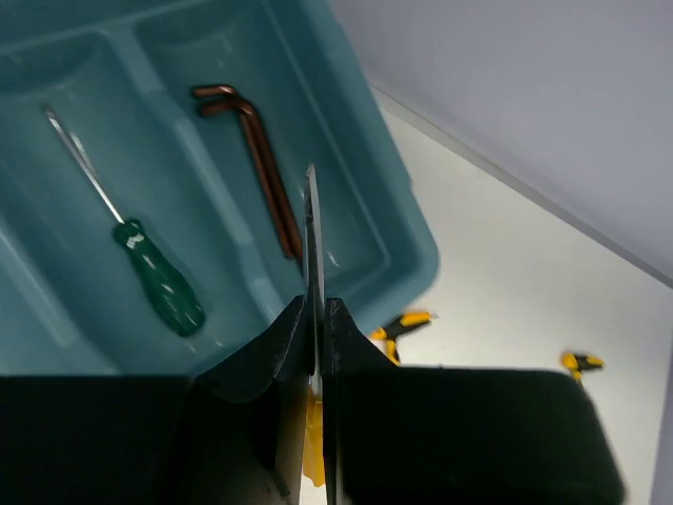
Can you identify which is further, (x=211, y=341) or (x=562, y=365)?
(x=562, y=365)

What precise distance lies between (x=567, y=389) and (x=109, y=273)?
318mm

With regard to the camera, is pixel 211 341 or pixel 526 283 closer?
pixel 211 341

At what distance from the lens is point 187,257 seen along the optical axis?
31.0 centimetres

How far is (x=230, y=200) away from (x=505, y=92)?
10.98 inches

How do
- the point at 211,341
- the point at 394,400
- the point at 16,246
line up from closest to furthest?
the point at 394,400, the point at 16,246, the point at 211,341

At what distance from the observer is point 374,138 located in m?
0.31

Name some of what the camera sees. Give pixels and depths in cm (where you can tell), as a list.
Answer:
- shaft (311, 216)
- tray (406, 226): 32.8 cm
- green screwdriver (160, 283): 29.7 cm

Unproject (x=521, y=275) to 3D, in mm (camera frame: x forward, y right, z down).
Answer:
(512, 236, 20)

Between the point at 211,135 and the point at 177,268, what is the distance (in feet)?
0.38

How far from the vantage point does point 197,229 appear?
30.6 centimetres

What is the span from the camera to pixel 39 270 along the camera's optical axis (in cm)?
23.0

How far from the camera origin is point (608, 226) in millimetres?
572

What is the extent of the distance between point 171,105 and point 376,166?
152 mm

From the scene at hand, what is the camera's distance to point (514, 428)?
0.03m

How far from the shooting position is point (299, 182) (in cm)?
36.1

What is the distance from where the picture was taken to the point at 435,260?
1.100 feet

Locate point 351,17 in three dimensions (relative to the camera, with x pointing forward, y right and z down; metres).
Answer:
(0.350, 0.017, -0.208)
